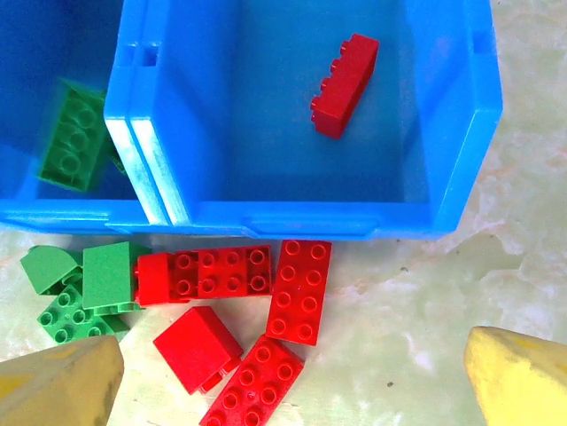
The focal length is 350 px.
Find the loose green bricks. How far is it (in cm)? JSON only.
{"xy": [106, 275], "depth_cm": 21.6}
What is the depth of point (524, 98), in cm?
24.8
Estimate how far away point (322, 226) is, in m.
0.194
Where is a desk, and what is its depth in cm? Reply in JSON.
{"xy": [425, 293], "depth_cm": 22.4}
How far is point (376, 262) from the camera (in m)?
0.232
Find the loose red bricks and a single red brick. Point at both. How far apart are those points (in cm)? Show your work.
Loose red bricks: pixel (299, 291), depth: about 21.2 cm
Single red brick: pixel (345, 84), depth: about 22.7 cm
Difference in the image plane: about 13.6 cm
Depth difference = 22.7 - 21.2 = 1.5 cm
Straight-line distance = sqrt(difference in the image plane^2 + depth difference^2) = sqrt(13.6^2 + 1.5^2) = 13.7 cm
